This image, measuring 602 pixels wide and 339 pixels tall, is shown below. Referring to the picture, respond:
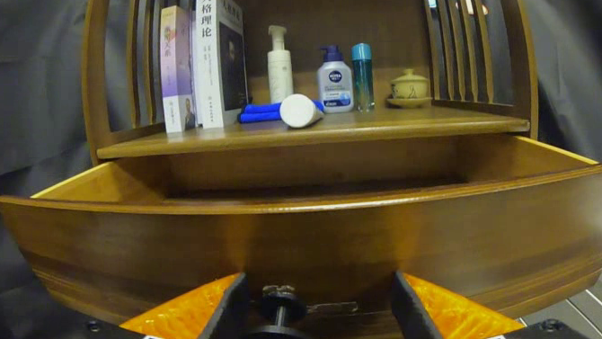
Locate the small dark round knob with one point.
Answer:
[278, 330]

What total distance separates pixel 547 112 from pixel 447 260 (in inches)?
41.65

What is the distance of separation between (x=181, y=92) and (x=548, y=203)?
0.472 m

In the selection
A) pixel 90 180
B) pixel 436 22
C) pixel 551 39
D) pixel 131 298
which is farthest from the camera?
pixel 551 39

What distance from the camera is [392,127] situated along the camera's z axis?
0.273m

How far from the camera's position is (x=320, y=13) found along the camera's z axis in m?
0.557

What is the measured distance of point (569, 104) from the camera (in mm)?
683

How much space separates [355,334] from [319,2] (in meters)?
0.670

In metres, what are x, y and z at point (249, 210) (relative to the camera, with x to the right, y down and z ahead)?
(-0.024, 0.022, 0.133)

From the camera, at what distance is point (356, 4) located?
545 mm

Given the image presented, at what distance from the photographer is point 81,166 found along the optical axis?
0.685 meters

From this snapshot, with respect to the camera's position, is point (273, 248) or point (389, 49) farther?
point (389, 49)

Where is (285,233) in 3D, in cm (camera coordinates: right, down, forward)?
(-0.8, 3.4, 13.4)

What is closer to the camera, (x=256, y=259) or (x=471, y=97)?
(x=256, y=259)

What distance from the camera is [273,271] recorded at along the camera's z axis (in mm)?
142

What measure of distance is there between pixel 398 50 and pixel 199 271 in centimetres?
60.8

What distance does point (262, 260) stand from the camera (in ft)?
0.460

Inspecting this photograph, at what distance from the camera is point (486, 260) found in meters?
0.134
